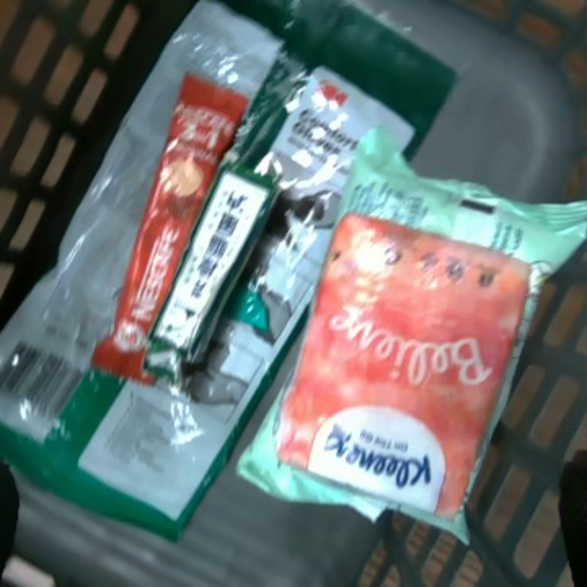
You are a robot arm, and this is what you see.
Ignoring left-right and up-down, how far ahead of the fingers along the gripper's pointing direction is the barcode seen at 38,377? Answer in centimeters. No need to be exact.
15 centimeters
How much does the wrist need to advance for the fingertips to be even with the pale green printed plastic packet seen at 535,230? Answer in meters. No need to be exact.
0.09 meters
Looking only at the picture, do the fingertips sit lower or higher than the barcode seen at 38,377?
lower
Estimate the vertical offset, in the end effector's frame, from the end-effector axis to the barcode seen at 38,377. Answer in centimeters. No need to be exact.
8 centimeters down
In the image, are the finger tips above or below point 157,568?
above
